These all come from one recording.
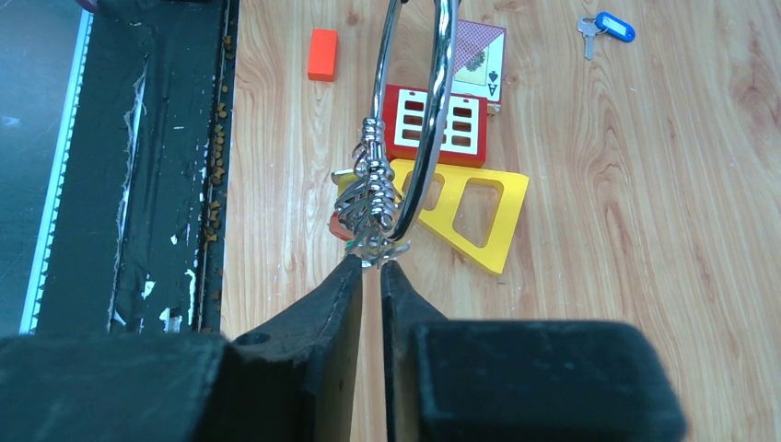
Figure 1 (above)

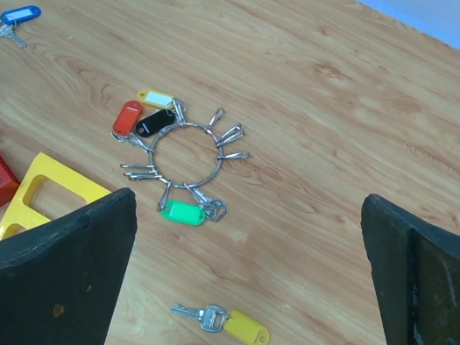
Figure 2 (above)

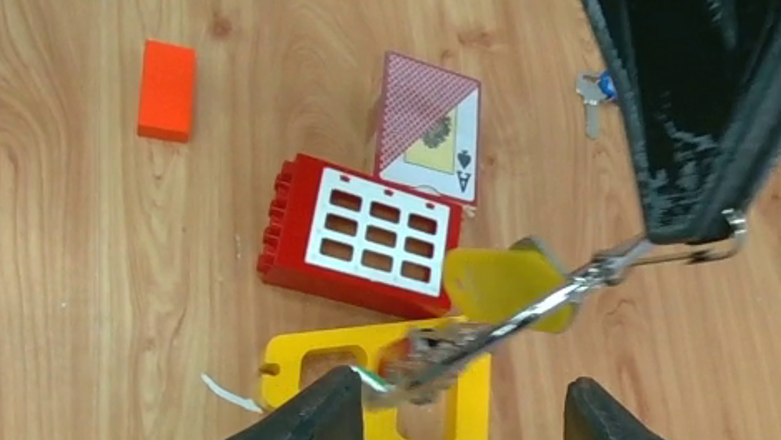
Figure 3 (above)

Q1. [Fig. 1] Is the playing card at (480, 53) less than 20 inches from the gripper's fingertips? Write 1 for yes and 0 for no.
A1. 1

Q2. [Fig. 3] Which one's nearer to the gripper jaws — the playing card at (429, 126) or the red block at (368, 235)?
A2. Closest is the red block.

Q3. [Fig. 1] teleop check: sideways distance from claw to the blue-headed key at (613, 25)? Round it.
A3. Approximately 10 inches right.

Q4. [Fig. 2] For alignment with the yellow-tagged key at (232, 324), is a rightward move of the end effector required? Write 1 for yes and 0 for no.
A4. 0

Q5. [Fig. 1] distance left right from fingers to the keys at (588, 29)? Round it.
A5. It comes to 9 inches right.

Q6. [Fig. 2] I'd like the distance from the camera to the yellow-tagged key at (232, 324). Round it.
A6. 15 inches or so.

